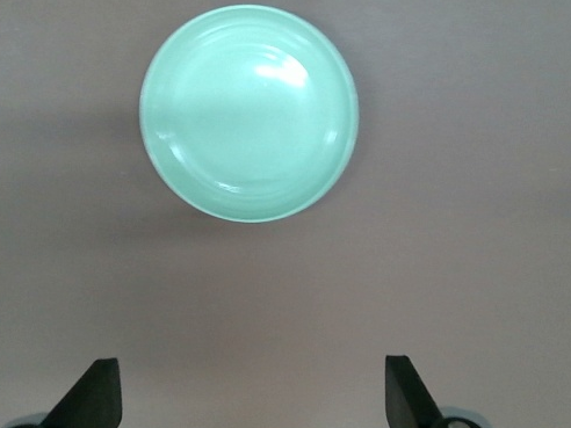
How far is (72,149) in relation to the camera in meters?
0.445

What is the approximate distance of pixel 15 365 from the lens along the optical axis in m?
0.520

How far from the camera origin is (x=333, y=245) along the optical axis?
474 mm

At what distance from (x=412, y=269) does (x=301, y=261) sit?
11.9 cm

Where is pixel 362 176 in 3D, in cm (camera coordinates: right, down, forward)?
(7.8, -3.8, 45.3)

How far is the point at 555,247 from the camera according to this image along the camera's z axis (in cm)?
47.4

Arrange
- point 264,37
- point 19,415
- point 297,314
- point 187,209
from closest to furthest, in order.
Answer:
point 264,37
point 187,209
point 297,314
point 19,415

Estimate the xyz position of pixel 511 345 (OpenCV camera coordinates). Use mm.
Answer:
(255, 148, 509)

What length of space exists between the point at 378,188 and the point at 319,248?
88mm

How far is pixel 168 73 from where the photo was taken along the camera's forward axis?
16.15 inches

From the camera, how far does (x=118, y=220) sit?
1.533 feet

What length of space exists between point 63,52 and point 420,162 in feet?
1.187

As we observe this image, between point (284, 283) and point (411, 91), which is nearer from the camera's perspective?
point (411, 91)

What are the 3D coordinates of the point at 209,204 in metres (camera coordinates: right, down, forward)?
(-0.075, -0.009, 0.443)

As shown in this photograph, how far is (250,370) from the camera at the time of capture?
0.520 metres

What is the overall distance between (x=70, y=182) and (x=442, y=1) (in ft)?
1.318

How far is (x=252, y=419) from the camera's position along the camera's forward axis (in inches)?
21.27

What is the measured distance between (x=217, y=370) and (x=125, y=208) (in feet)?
0.701

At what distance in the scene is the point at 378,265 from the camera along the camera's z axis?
0.481 metres

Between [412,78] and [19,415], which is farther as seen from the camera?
[19,415]

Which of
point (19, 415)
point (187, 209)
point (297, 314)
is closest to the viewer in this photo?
point (187, 209)

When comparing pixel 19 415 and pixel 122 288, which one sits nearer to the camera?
pixel 122 288

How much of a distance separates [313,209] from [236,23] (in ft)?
0.634
